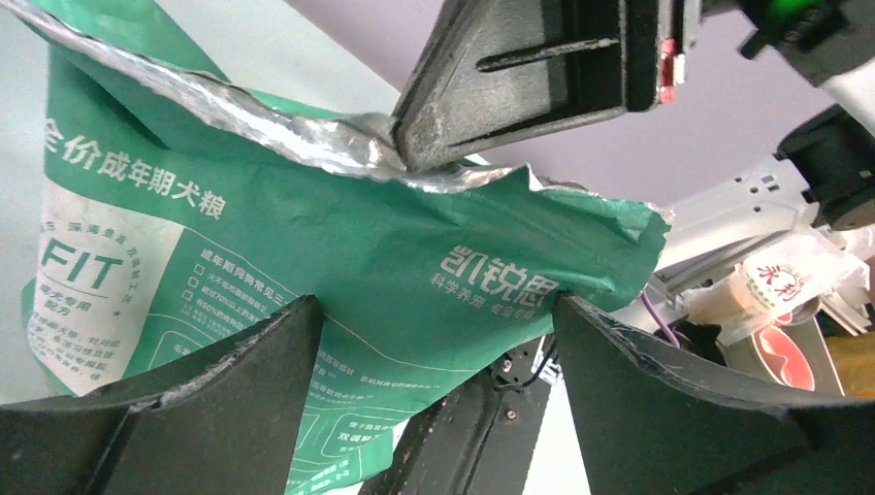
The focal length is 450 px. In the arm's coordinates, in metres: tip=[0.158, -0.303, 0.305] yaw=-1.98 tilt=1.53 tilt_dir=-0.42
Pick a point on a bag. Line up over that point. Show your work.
Bag: pixel (362, 236)
Where the gripper would land: (435, 304)
Gap right in the picture ≈ -0.030 m
Gap up in the picture ≈ 0.010 m
Picture right, in the arm's axes = (cos(yaw), sin(yaw)) = (cos(-1.98), sin(-1.98)) = (-0.398, -0.917)
Picture up, in the arm's axes = (-sin(yaw), cos(yaw)) = (0.917, -0.398)
Move = gap right × picture right + gap up × picture up = -0.030 × (-0.398, -0.917) + 0.010 × (0.917, -0.398) = (0.021, 0.024) m
Goal = tip + move = (0.158, -0.303) + (0.021, 0.024) = (0.179, -0.279) m
Length of the move = √(0.021² + 0.024²) = 0.032 m
Lined up before the move (within 0.02 m)? 0.032 ≥ 0.02, so no
